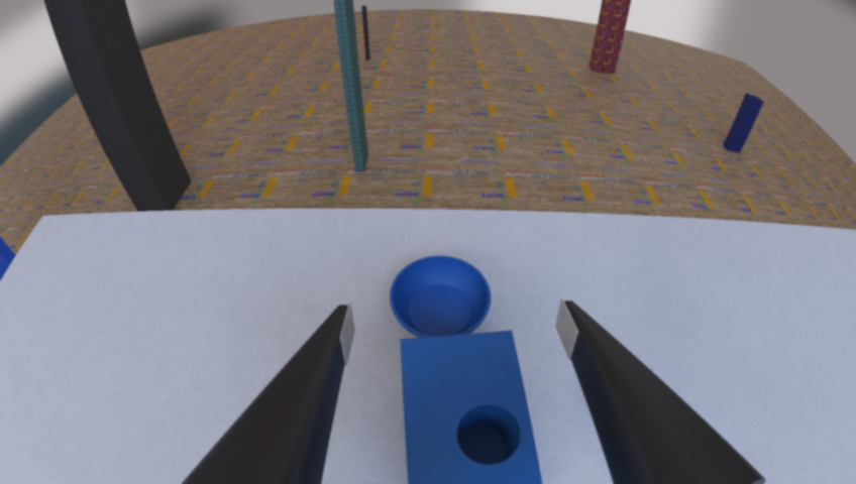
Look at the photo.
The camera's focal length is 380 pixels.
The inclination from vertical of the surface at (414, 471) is 90°.
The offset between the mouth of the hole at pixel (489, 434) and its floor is 34 mm.
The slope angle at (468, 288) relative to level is 52°.
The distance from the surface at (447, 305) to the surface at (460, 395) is 109 mm.
